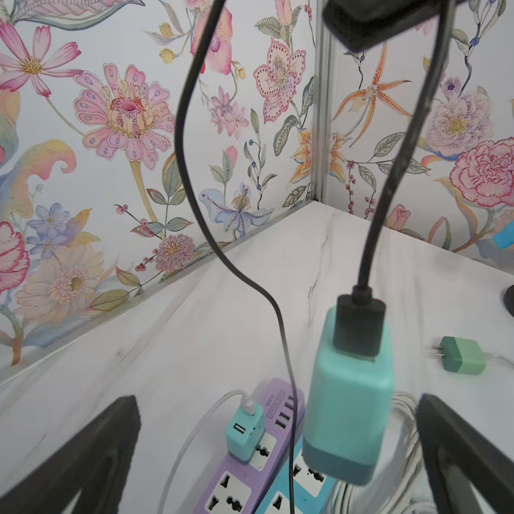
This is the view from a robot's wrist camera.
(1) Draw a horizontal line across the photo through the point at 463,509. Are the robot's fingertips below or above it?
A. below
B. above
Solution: B. above
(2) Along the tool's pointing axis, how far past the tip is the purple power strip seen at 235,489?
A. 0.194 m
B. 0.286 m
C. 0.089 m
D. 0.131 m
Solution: C. 0.089 m
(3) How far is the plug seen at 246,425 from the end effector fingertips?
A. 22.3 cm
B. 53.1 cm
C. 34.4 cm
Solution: A. 22.3 cm
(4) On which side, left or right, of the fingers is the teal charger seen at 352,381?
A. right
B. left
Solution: A. right
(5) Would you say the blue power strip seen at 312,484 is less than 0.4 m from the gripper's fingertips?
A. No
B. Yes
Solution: B. Yes
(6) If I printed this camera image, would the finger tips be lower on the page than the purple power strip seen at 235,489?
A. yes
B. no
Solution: B. no
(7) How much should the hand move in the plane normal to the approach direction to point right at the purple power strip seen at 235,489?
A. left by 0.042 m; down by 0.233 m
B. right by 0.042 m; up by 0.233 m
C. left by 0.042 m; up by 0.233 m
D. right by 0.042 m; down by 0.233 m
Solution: A. left by 0.042 m; down by 0.233 m
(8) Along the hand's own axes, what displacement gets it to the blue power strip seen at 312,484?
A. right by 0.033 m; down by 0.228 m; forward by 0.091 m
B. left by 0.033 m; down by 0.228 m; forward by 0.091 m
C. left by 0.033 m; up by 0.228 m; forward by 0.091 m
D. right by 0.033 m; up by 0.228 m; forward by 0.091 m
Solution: A. right by 0.033 m; down by 0.228 m; forward by 0.091 m
